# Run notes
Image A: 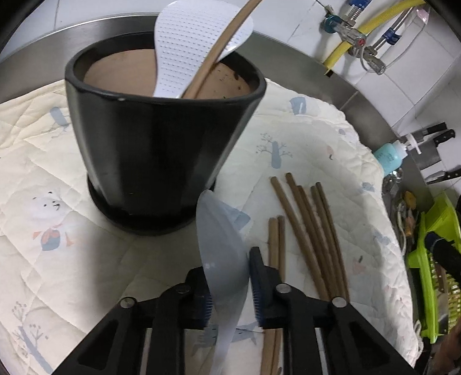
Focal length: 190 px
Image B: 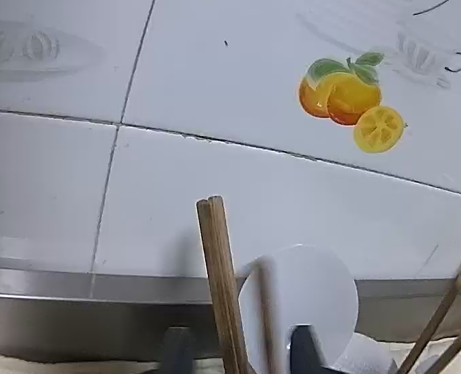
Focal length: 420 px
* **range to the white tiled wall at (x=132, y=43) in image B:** 20 centimetres
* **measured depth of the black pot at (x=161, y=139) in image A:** 6 centimetres
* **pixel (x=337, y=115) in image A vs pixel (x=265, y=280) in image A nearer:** pixel (x=265, y=280) in image A
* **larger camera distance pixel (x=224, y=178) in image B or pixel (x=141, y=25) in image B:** pixel (x=224, y=178) in image B
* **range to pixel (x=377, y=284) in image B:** 38 centimetres
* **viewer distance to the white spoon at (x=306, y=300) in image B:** 24 centimetres
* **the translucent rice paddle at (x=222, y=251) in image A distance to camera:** 9 centimetres
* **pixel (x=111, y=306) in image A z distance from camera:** 9 centimetres
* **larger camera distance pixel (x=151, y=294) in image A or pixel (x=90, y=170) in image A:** pixel (x=151, y=294) in image A
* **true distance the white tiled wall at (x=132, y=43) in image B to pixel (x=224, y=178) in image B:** 11 centimetres
